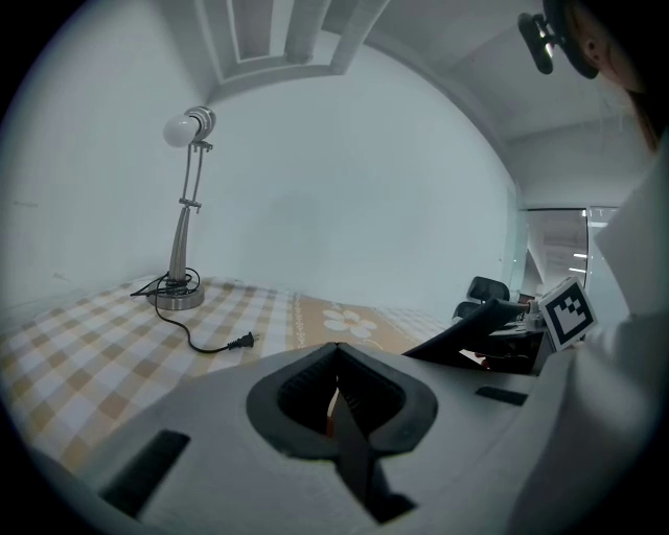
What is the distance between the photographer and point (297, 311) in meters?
0.46

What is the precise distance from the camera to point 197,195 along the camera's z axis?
0.43m

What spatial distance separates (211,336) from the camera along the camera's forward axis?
9.29 inches

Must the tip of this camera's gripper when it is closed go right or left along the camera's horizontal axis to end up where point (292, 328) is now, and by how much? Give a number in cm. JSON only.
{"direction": "left", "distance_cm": 11.1}

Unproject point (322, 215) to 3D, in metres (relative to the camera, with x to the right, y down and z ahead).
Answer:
(-0.047, -0.188, 0.578)

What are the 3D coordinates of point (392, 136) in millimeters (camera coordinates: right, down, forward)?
(283, -637, 621)

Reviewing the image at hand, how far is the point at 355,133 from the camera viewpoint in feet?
1.87

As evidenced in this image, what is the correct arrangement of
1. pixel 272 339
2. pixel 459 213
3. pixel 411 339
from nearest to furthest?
pixel 272 339, pixel 411 339, pixel 459 213

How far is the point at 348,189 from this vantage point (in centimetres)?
59.3

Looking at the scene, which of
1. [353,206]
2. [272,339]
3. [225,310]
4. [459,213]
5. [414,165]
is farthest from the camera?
[459,213]

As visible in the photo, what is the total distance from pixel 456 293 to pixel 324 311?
3.022 ft

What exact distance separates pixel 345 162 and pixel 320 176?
127 mm

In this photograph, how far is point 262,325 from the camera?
0.33 meters

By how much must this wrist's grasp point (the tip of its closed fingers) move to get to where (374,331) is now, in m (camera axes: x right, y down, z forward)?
(0.108, 0.141, 0.324)

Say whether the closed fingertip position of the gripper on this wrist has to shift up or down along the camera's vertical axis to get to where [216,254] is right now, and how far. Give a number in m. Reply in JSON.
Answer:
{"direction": "up", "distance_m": 0.093}

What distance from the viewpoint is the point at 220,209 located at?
0.47m

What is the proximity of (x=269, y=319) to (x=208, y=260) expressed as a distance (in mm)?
344

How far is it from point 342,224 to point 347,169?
22.9 centimetres

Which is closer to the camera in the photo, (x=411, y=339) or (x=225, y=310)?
(x=225, y=310)

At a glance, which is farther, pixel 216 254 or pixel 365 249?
pixel 365 249

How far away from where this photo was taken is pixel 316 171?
0.55 metres

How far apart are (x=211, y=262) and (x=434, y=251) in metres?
1.03

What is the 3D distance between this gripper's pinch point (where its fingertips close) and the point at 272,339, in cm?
24.9

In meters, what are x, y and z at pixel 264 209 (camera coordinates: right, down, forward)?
(-0.249, -0.200, 0.517)

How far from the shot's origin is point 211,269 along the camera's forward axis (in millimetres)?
486

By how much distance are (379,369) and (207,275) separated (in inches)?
25.15

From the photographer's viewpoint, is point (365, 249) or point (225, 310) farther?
point (365, 249)
